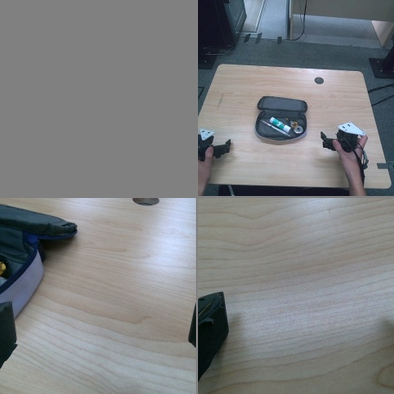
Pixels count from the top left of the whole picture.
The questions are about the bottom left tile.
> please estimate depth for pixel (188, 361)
158 millimeters
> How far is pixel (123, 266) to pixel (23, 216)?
153 millimeters
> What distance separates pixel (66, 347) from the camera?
162 millimeters
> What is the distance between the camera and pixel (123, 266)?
229 millimeters
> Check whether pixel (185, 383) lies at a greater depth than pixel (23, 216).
No
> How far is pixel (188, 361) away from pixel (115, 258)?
143 millimeters
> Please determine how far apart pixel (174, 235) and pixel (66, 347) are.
225 millimeters
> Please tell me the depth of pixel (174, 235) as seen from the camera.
270 millimeters
